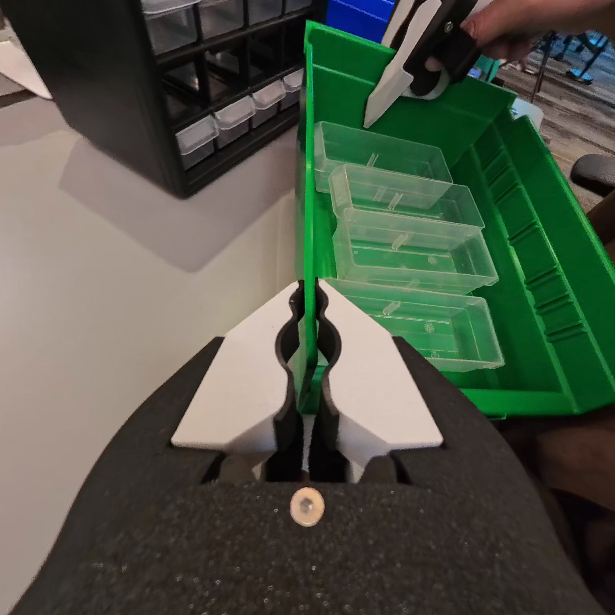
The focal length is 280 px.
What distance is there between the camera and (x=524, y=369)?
214 millimetres

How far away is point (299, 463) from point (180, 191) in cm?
27.4

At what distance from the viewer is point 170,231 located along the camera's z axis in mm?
278

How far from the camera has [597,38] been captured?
2952 millimetres

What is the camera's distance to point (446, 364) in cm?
19.8

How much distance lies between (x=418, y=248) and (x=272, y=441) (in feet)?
0.83

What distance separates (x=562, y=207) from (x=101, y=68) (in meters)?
0.37

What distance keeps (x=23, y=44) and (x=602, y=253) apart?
48.9cm

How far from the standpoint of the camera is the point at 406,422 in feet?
0.22

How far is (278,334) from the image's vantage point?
0.319 feet

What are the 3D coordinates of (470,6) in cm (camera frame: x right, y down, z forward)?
(11.0, -20.3, 19.1)

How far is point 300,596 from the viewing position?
0.129 feet

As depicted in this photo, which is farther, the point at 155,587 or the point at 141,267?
the point at 141,267

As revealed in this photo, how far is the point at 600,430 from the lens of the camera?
0.21 metres

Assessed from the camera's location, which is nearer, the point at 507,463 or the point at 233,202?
the point at 507,463

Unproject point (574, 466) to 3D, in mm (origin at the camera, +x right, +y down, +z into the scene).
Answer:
(213, 127, 217)

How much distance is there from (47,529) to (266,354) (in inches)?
7.35

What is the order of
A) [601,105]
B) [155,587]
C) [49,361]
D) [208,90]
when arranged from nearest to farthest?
[155,587]
[49,361]
[208,90]
[601,105]

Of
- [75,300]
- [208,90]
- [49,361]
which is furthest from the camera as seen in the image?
[208,90]

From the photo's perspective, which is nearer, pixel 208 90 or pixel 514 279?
pixel 514 279

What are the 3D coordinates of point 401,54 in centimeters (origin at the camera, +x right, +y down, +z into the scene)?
(7.7, -20.5, 22.9)

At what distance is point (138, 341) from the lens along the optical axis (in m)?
0.22

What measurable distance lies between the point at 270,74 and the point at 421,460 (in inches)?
16.07
